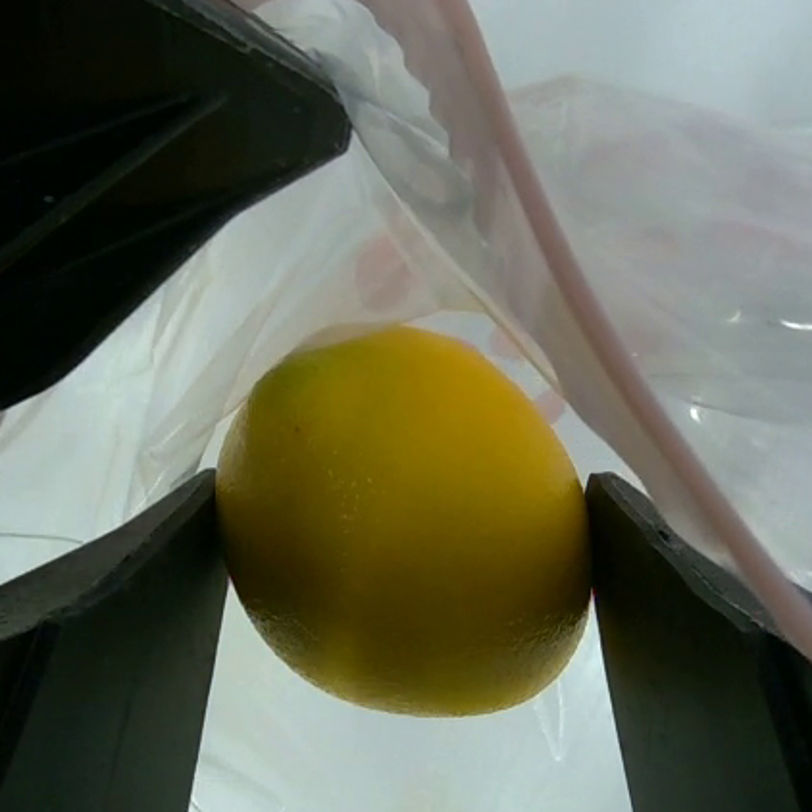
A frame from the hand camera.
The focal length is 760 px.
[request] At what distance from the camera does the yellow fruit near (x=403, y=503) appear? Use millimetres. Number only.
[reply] 111
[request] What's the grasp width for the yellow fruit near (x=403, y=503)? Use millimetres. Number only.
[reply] 59
